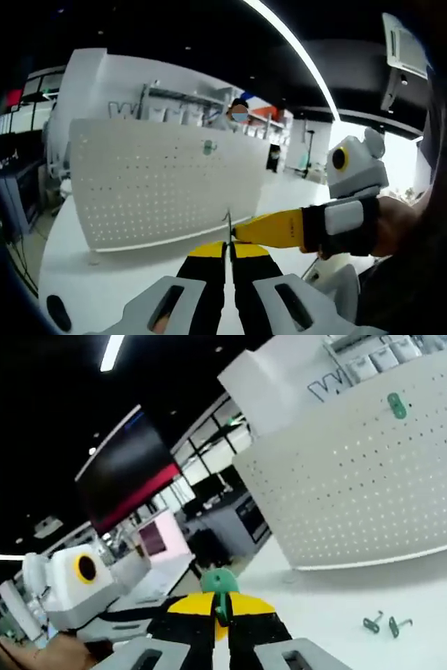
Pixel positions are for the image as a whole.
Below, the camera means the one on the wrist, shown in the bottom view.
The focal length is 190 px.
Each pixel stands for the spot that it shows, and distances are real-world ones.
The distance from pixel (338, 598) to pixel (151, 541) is 33.6 inches.
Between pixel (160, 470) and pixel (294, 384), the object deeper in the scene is pixel (294, 384).
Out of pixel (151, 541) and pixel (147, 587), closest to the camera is pixel (147, 587).
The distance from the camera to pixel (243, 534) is 98.9 inches.
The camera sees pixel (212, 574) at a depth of 5.0 inches.
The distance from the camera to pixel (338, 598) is 12.7 inches.
